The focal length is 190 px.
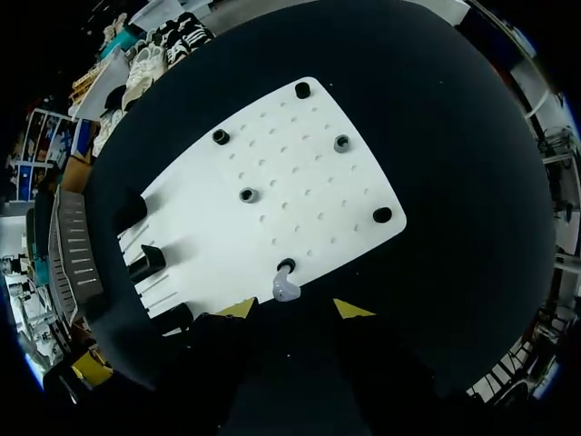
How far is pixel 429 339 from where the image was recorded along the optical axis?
0.14 meters

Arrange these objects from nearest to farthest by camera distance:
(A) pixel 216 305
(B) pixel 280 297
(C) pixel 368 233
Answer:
1. (B) pixel 280 297
2. (C) pixel 368 233
3. (A) pixel 216 305

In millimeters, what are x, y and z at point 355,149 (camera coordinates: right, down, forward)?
(47, -61, 135)

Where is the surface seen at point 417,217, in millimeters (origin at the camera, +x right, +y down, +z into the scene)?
(103, -9, 137)

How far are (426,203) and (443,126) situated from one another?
8.7cm

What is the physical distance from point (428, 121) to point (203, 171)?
218mm

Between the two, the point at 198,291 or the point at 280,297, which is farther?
the point at 198,291

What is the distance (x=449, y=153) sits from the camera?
12.8 centimetres

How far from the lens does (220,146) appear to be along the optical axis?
149 millimetres

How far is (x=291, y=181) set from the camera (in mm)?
142

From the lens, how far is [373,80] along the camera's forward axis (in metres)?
0.13

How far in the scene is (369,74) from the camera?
134 mm

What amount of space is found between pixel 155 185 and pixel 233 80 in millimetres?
141

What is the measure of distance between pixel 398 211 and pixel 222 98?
0.20 metres

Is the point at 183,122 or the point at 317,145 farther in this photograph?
the point at 183,122

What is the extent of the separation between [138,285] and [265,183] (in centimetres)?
20.7

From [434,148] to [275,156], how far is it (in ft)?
0.48

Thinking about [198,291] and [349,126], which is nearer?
[349,126]

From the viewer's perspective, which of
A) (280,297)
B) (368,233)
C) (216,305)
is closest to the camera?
(280,297)

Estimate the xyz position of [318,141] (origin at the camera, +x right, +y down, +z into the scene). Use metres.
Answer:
(0.018, -0.068, 0.138)

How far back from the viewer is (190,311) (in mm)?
157

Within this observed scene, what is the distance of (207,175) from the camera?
0.15 metres

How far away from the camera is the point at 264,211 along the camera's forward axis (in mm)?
146
